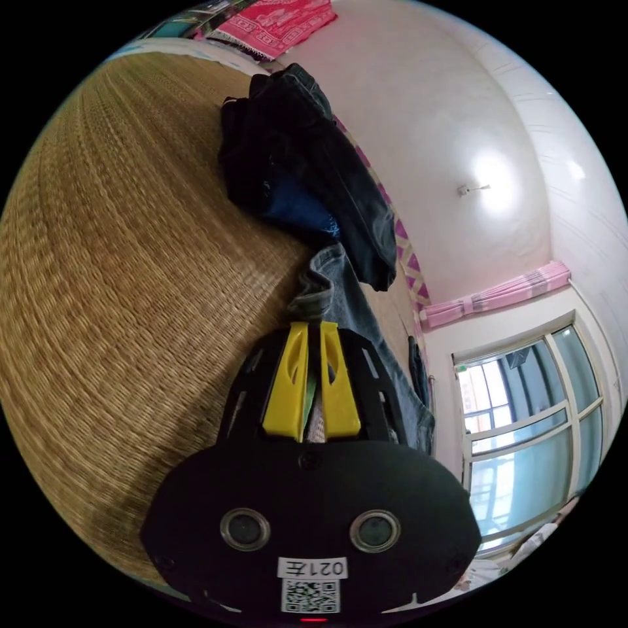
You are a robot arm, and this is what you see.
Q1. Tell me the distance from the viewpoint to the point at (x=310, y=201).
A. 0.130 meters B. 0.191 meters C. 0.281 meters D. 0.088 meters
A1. B

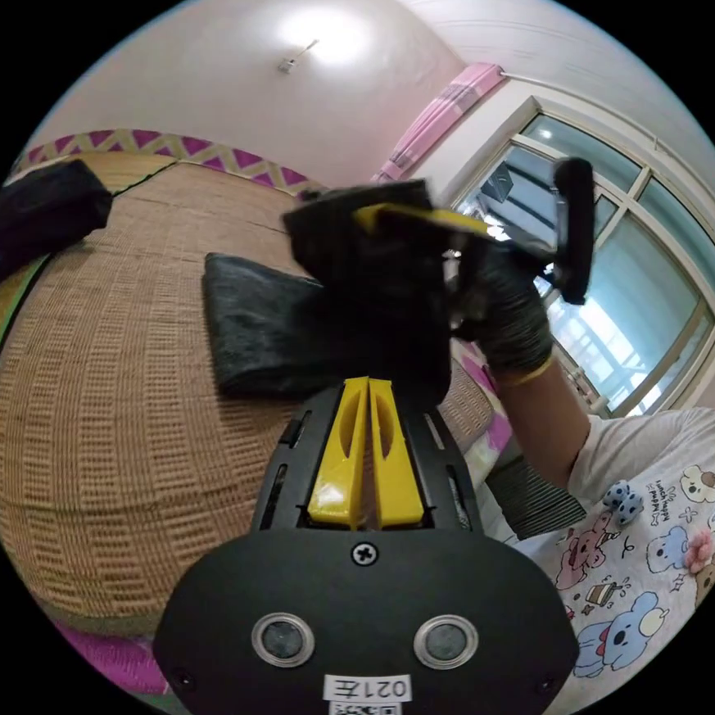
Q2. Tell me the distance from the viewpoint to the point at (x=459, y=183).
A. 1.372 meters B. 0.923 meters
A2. A

